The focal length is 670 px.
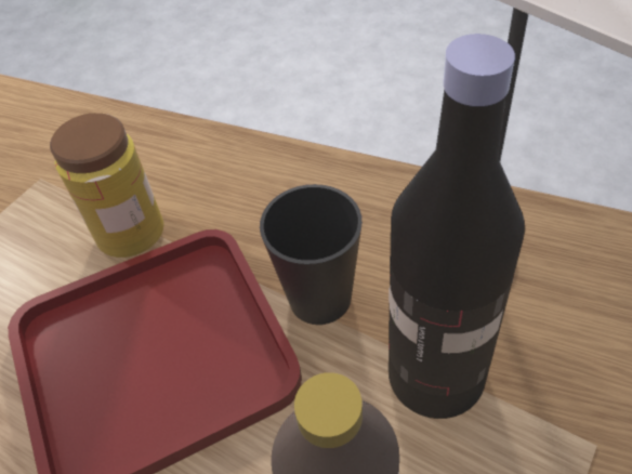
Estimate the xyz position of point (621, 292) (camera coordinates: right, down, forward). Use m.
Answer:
(0.258, 0.047, 0.557)

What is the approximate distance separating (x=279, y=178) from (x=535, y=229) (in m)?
0.250

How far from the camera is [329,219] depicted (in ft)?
1.766

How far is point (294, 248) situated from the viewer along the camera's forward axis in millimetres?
556

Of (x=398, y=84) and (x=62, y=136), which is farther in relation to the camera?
(x=398, y=84)

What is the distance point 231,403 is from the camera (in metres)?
0.520

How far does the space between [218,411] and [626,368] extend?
31.6 cm

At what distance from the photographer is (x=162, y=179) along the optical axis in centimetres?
67.9

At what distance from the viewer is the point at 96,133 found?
1.767 feet

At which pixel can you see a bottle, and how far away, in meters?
[455,241], 0.347 meters

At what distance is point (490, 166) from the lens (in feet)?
1.073

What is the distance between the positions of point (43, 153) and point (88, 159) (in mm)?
224

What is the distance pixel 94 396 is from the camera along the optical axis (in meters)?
0.533

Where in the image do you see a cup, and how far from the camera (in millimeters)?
(314,236), 556 millimeters

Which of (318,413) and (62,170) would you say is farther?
(62,170)

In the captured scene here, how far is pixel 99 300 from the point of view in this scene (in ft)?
1.931

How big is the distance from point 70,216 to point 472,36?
47.4cm

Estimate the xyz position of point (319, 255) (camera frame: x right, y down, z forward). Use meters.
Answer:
(0.003, 0.016, 0.572)
